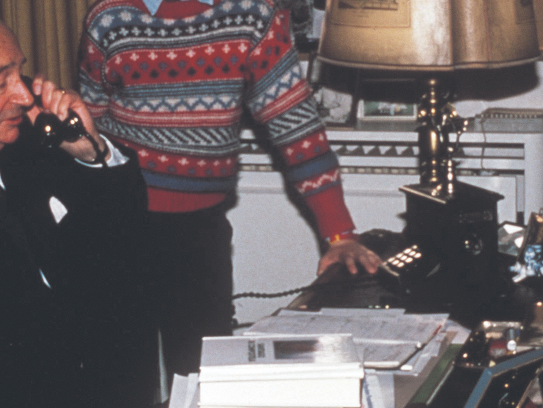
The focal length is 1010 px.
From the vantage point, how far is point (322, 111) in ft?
10.9

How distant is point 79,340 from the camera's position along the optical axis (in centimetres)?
201

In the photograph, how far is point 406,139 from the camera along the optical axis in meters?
3.17

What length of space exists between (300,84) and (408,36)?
0.59 meters

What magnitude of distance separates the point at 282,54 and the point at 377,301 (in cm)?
76

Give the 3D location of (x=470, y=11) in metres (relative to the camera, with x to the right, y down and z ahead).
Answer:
(0.39, -0.37, 1.94)

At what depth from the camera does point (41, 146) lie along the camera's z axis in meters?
2.19

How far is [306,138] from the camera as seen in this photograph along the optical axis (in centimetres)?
252

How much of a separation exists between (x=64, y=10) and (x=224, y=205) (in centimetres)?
89

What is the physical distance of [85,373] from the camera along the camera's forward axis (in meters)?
1.98

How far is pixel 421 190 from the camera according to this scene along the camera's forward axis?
221 centimetres

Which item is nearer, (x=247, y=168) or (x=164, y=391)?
(x=164, y=391)

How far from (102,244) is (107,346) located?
0.72 feet

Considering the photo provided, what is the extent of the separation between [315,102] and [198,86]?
911 millimetres

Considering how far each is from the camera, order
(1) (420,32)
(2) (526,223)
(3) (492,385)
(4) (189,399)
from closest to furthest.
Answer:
(3) (492,385) < (4) (189,399) < (1) (420,32) < (2) (526,223)

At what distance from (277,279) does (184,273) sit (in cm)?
89

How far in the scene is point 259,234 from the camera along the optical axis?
338cm

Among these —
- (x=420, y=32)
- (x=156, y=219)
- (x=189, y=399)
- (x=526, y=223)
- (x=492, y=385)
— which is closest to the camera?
(x=492, y=385)

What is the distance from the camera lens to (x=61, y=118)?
2153 millimetres

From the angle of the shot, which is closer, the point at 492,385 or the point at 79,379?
the point at 492,385

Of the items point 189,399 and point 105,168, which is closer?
point 189,399

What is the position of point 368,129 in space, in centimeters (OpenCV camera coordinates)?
(31, -24, 323)

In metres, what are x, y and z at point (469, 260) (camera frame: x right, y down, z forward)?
(0.40, 0.11, 2.05)
